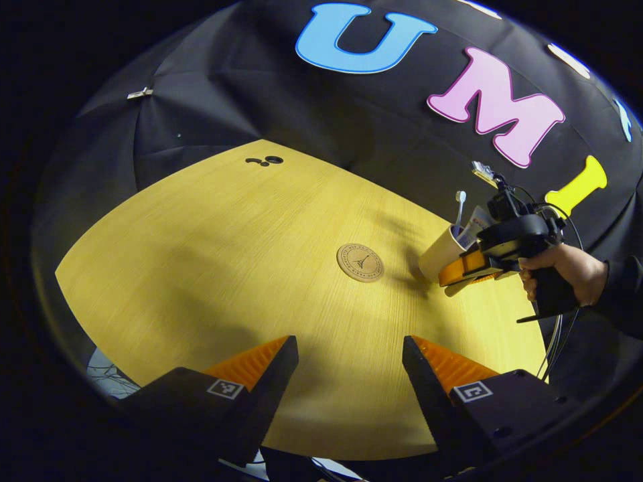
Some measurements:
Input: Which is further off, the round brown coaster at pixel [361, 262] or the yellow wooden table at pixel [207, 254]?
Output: round brown coaster
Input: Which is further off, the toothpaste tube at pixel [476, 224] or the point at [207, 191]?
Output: point at [207, 191]
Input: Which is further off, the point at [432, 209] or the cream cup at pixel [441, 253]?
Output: point at [432, 209]
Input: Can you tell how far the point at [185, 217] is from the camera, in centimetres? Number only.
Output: 32.9
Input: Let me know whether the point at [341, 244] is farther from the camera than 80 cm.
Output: No
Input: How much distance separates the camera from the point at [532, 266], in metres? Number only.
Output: 0.179
